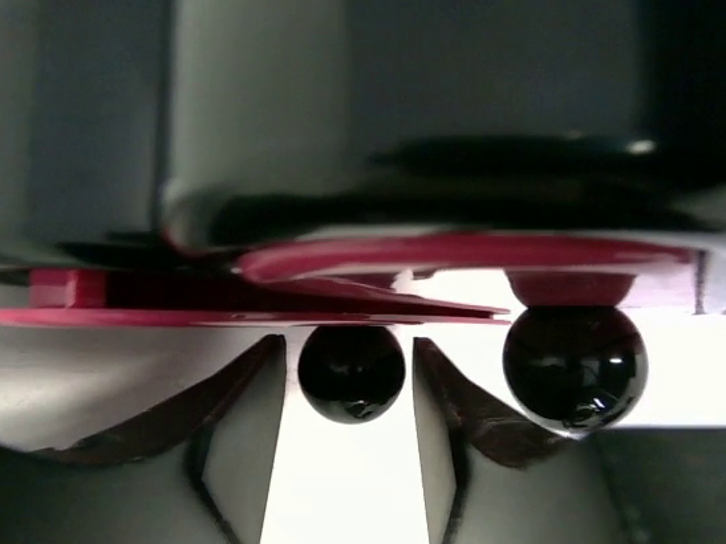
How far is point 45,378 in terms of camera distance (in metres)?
0.110

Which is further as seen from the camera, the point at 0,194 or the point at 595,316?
the point at 595,316

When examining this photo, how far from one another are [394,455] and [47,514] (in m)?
0.199

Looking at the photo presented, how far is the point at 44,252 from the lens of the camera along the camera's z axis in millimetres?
63

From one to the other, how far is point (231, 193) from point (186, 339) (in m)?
0.108

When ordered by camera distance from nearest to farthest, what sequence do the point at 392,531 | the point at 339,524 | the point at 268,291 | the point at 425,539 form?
the point at 268,291
the point at 339,524
the point at 392,531
the point at 425,539

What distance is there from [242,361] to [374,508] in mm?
130

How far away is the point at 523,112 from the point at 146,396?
12.2 cm

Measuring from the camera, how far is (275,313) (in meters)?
0.085

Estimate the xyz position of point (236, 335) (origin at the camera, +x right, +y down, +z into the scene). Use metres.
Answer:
(-0.038, 0.019, 0.157)

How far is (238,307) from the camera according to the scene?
8.1cm

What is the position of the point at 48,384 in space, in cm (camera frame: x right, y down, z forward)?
(-6.7, 2.4, 11.0)

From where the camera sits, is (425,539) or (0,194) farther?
(425,539)

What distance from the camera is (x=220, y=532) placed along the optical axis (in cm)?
9.2

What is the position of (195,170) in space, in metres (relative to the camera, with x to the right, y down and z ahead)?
(-0.014, -0.008, 0.043)

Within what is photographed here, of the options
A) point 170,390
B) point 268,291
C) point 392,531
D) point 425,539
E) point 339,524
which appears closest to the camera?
point 268,291

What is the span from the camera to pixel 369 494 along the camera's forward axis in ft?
0.700

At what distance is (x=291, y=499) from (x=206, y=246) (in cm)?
14.9

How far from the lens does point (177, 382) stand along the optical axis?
0.453ft

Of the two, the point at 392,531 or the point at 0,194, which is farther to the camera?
the point at 392,531

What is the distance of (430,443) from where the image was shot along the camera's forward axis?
117 mm

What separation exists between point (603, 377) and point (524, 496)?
0.067m

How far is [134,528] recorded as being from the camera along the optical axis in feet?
0.196
